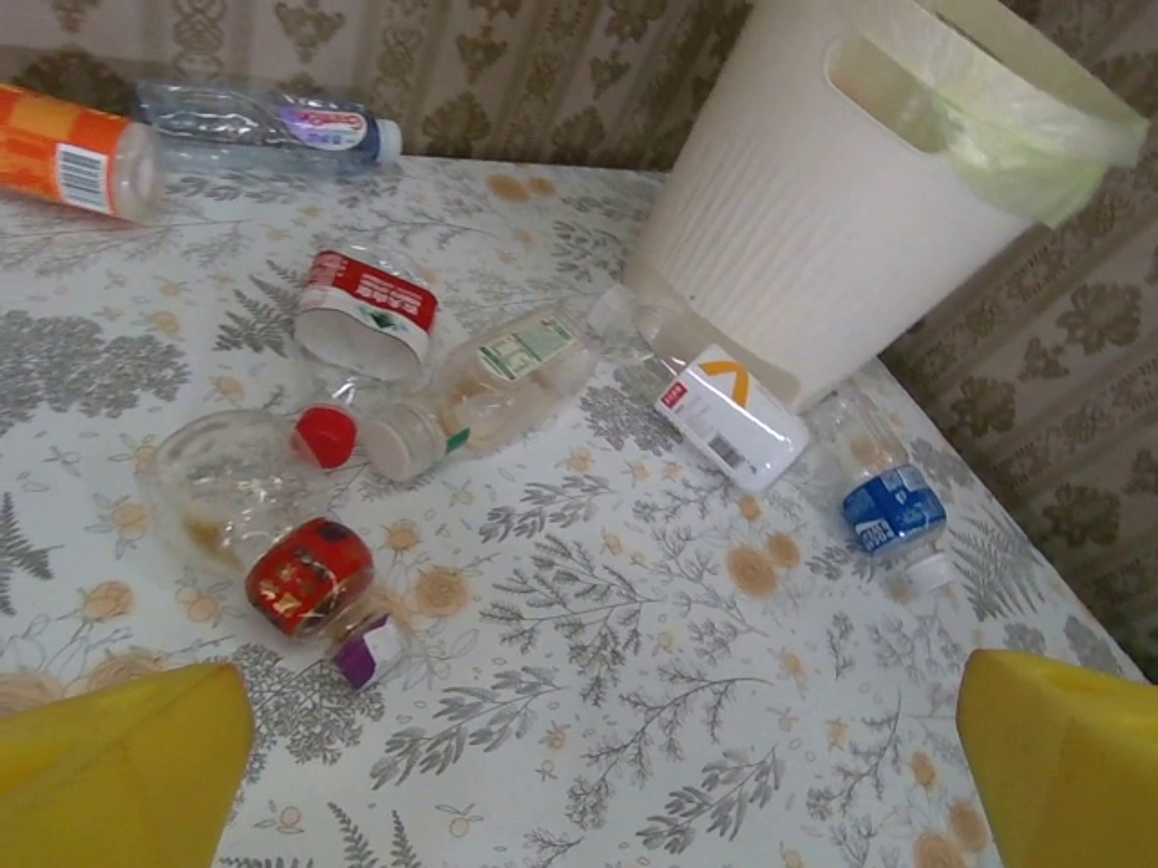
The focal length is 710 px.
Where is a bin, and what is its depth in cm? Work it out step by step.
Location: (798, 235)
Edges: (703, 110), (993, 258)
Span in the image = √((993 - 703)² + (258 - 110)²) = 326 px
True span ≈ 22.7 cm
Depth = focal length × true span / span in the image = 710 × 22.7 / 326 = 49.4 cm
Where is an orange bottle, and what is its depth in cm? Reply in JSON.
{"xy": [55, 154], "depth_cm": 38.9}
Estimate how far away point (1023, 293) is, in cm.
69.8
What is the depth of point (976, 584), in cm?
59.0
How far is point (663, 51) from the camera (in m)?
0.68
